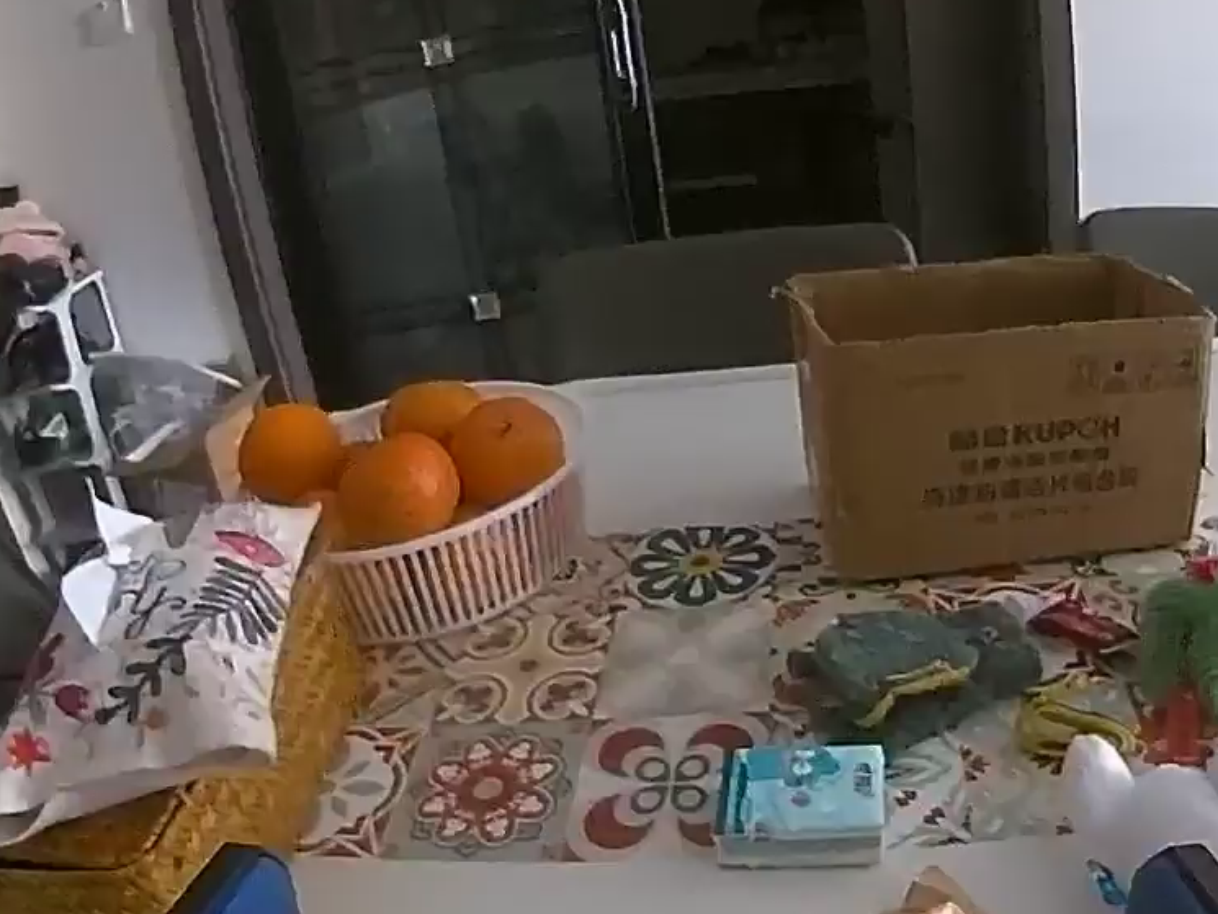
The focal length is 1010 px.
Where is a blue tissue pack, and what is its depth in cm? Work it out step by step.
Position in the image: (803, 805)
Edges: (716, 806), (888, 806)
Size in the image = 888 - 716 = 172 px
Actual size ≈ 7.3 cm
Distance = focal length · actual size / size in the image = 1010 · 7.3 / 172 = 42.9 cm
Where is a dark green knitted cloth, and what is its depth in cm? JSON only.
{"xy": [911, 666], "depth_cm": 47.8}
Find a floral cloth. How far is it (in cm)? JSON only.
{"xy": [149, 762], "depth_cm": 33.1}
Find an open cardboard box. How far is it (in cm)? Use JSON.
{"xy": [1001, 421], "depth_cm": 53.7}
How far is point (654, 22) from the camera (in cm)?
172.7
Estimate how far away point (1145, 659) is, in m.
0.481
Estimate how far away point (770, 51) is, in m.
1.752
